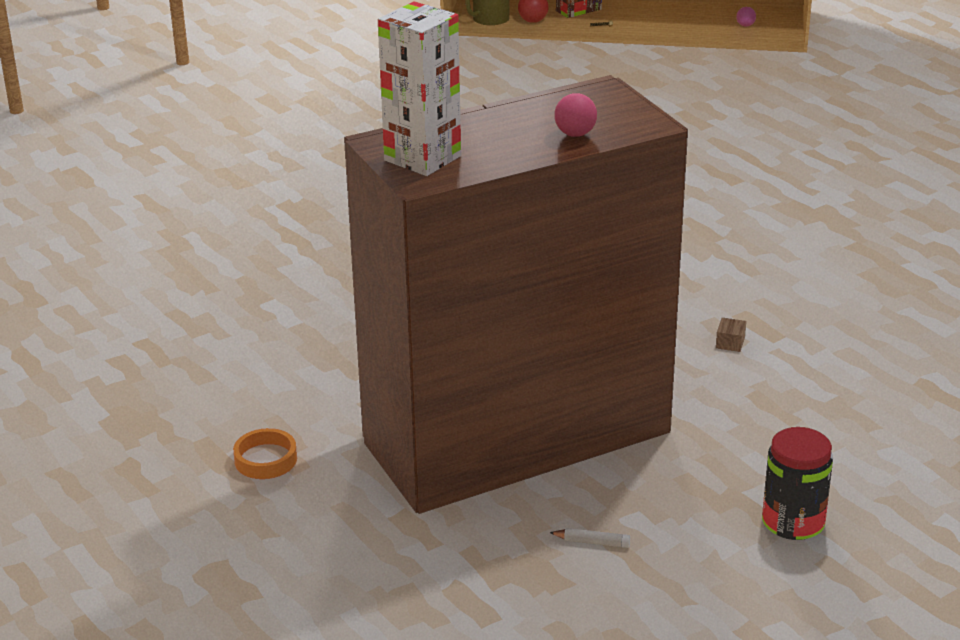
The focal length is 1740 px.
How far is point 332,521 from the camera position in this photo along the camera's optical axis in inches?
95.62

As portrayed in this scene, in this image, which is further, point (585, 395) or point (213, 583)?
point (585, 395)

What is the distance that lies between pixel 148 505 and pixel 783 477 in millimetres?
887

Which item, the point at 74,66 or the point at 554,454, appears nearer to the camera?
the point at 554,454

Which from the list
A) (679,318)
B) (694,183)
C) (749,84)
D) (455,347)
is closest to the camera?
(455,347)

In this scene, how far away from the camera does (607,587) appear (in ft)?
7.567

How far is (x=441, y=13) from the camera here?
2163 millimetres

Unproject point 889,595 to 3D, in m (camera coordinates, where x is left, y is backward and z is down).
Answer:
(-0.538, -2.286, 0.362)

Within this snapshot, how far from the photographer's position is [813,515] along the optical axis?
92.74 inches

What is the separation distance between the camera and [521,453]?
247.3 centimetres

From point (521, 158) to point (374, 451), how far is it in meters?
0.534

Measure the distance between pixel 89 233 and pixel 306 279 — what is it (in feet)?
1.428

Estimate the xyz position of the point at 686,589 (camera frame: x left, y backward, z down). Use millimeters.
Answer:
(-273, -2301, 356)

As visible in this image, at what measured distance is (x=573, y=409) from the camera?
2477 mm

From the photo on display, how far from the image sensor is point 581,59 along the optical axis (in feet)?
12.175

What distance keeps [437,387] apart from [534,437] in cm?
20.1

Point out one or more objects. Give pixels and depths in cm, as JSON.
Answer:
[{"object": "ball", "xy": [575, 115], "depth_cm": 227.3}, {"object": "jar", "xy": [797, 483], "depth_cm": 232.2}]

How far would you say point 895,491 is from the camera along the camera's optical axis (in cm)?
246.8
